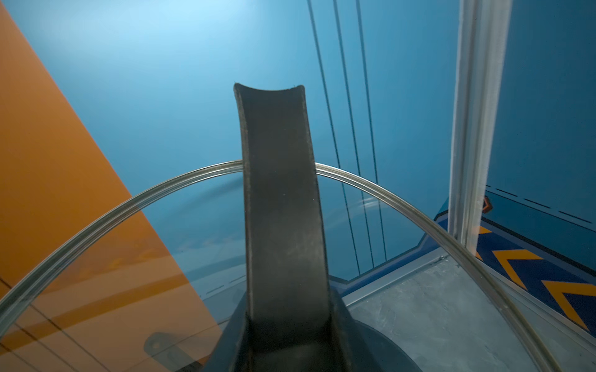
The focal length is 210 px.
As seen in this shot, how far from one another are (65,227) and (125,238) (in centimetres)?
7.1

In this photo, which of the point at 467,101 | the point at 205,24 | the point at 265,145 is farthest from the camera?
the point at 467,101

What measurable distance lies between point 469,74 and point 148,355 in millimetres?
775

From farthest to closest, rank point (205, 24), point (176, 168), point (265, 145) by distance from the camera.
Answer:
point (176, 168) → point (205, 24) → point (265, 145)

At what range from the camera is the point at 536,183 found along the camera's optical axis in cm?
35.8

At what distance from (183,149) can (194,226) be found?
0.12 m

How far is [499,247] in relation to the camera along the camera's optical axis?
45.7 cm

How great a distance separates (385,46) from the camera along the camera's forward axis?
1.099ft

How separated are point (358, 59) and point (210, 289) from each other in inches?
18.06

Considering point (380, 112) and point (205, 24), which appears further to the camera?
point (380, 112)

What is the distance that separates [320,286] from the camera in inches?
3.14

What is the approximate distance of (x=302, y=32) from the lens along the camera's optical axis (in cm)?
29.7

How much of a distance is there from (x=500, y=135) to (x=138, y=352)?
777 mm

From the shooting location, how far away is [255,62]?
0.962 ft

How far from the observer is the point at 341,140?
1.210 feet

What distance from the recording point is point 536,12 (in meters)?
0.29

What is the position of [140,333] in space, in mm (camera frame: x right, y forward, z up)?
(-278, 384, -261)

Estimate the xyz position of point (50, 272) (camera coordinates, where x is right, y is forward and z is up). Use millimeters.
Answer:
(-149, 129, -53)

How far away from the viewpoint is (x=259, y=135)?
0.09 m

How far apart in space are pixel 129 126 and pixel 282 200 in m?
0.29

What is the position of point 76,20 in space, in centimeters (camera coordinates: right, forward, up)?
(-23.9, 23.1, 16.7)

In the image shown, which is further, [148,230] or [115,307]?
[115,307]

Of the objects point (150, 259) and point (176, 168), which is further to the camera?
point (150, 259)
